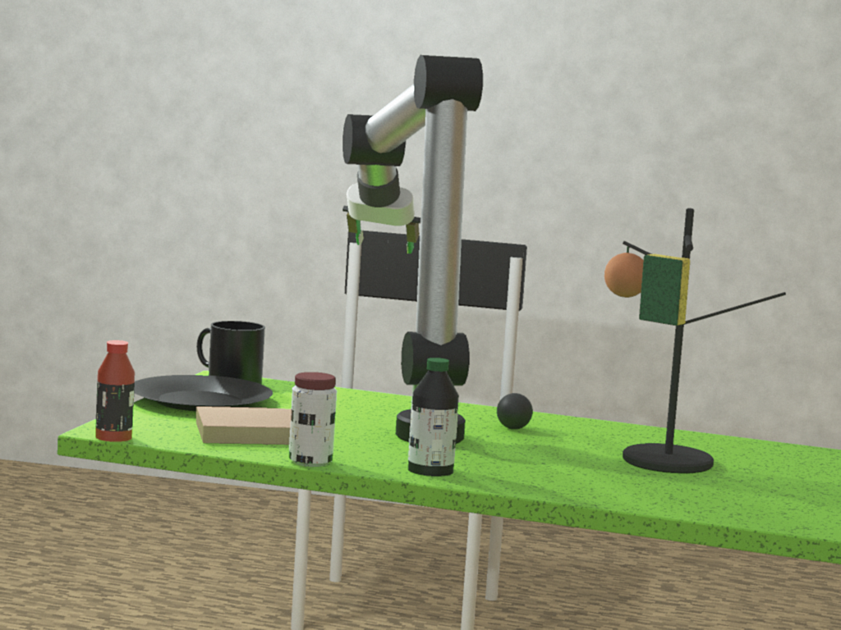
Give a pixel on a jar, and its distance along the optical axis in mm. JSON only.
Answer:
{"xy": [313, 419], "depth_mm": 2736}

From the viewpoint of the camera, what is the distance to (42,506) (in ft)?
17.140

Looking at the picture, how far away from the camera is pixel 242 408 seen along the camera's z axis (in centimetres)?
296.5

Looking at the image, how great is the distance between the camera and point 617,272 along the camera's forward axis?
114.16 inches

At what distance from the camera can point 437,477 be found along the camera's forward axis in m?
2.743

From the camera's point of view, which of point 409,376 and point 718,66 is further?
point 718,66

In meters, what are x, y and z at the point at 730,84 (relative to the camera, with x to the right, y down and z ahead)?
(0.807, -0.600, 5.148)

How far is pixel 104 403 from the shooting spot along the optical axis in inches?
110.76

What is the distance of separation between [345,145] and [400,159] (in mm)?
92

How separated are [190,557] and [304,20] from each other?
1489mm

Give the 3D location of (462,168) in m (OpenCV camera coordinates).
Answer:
(0.062, -0.216, 2.914)

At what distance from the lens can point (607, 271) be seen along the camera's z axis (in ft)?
9.564

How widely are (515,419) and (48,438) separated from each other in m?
2.880

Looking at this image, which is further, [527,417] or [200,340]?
[200,340]

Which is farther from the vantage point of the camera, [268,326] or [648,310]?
[268,326]

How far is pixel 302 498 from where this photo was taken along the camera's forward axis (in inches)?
170.26

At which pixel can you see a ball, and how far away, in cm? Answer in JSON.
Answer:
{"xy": [514, 411], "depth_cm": 303.7}

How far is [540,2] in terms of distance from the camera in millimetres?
5205

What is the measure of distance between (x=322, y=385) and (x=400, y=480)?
17.0 centimetres
